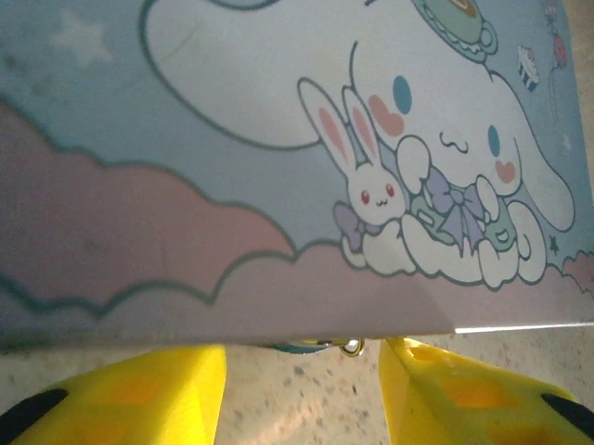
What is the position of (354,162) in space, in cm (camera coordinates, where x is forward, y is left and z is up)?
(6.0, -1.0, 1.0)

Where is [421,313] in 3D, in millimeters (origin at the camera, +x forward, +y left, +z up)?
(64, -22, -16)

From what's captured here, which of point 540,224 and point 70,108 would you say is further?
point 540,224

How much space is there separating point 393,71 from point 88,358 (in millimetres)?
105

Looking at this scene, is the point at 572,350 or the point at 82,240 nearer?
the point at 82,240

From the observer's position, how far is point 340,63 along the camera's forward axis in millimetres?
61

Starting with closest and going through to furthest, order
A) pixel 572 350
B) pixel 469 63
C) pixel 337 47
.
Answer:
pixel 337 47 < pixel 469 63 < pixel 572 350

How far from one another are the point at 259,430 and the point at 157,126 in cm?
11.4

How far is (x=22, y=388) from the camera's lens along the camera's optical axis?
0.294 ft

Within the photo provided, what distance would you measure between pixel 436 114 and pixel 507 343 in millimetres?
198

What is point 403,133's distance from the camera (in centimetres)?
6.8

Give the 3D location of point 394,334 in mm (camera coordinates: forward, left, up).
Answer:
(62, -17, -19)

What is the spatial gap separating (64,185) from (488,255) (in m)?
0.079

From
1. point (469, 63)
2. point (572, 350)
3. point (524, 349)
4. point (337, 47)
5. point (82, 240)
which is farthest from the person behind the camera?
point (572, 350)

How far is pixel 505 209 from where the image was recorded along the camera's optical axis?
8.5 centimetres

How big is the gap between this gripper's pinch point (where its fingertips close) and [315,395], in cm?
5.4

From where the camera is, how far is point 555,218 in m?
0.100

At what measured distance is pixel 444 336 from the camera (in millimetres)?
185

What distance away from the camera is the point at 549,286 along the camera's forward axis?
0.093 metres

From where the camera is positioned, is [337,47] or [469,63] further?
[469,63]

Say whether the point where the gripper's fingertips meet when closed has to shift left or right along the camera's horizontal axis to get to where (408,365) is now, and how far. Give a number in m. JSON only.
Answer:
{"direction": "right", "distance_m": 0.021}

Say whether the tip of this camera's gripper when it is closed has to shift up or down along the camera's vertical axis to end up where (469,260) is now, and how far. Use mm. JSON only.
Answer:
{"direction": "up", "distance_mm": 26}

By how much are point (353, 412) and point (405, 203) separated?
11.3 cm

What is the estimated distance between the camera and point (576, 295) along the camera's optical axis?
0.101m

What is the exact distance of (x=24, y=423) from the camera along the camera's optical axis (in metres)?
0.055

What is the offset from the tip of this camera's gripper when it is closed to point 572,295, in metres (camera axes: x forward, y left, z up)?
(0.007, -0.075, 0.014)

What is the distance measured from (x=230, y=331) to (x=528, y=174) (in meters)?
0.089
